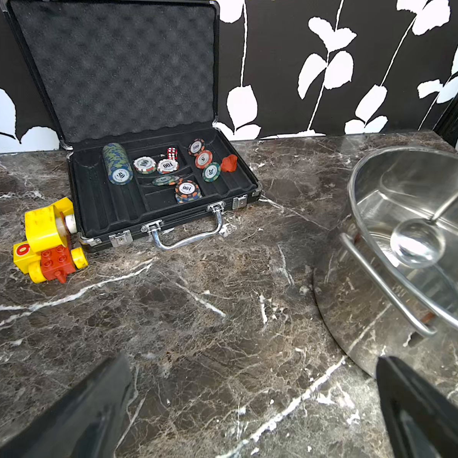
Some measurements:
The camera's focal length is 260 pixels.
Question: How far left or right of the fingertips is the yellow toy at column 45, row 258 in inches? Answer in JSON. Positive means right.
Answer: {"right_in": -10.5}

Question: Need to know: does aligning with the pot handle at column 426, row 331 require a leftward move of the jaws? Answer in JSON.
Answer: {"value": false}

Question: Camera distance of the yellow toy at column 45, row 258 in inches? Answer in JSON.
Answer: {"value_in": 13.1}

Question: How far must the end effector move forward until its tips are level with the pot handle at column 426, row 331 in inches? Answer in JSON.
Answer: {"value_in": 3.5}

